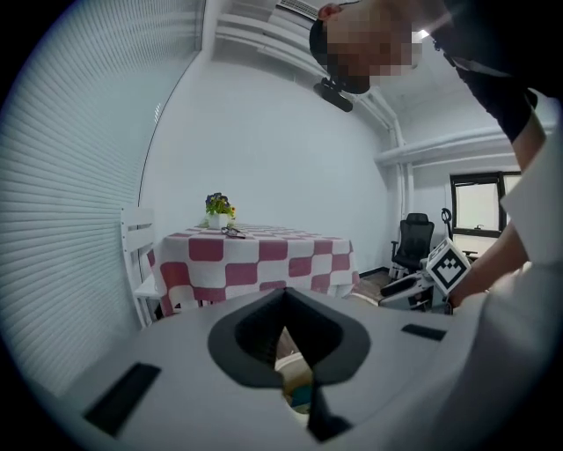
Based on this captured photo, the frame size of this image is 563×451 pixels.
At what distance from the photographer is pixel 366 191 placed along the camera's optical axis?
1.749 m

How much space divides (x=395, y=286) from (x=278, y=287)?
309 millimetres

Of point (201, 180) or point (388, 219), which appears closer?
point (201, 180)

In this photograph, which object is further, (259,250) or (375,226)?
(375,226)

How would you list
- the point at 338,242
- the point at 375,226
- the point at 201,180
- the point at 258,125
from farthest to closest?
the point at 375,226 → the point at 258,125 → the point at 201,180 → the point at 338,242

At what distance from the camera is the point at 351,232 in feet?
5.347

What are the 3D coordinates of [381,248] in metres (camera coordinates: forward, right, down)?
(2.038, 1.782, 0.415)

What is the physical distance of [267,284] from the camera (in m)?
0.352

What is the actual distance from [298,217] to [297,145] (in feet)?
2.400

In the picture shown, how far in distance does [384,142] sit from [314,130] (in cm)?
187.7

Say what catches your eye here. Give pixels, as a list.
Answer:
- white chair [138,240]

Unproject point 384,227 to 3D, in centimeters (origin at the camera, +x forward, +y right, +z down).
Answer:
(205.3, 186.5, 3.7)

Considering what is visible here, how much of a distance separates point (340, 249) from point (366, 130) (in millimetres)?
2502

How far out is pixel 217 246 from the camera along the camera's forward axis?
0.297 m

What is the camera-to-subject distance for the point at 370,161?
1.810 meters

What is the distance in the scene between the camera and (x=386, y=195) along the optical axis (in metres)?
2.057

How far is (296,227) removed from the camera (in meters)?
1.266

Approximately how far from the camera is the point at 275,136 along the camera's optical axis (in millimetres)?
1124
